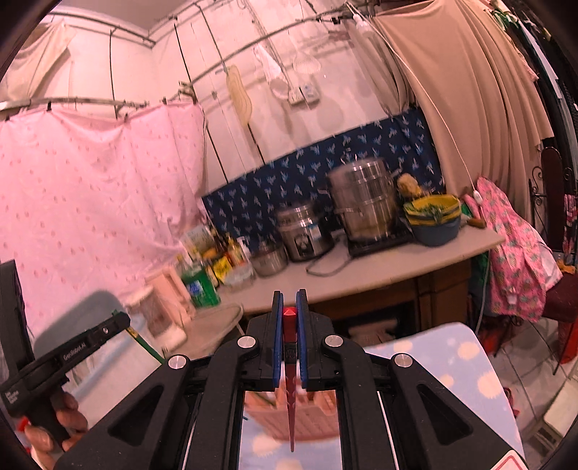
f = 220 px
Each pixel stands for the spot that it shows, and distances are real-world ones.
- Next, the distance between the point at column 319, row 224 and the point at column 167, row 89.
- 145.5 centimeters
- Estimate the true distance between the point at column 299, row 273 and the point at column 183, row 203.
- 79.0 centimeters
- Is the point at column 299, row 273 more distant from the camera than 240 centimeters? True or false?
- false
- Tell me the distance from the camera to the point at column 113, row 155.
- 77.5 centimeters
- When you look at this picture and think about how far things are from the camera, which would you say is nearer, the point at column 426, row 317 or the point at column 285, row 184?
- the point at column 426, row 317
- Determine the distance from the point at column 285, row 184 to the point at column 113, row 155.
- 95.6 centimeters
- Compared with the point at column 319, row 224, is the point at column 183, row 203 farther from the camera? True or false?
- true
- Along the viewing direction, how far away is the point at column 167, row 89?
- 115.0 centimeters
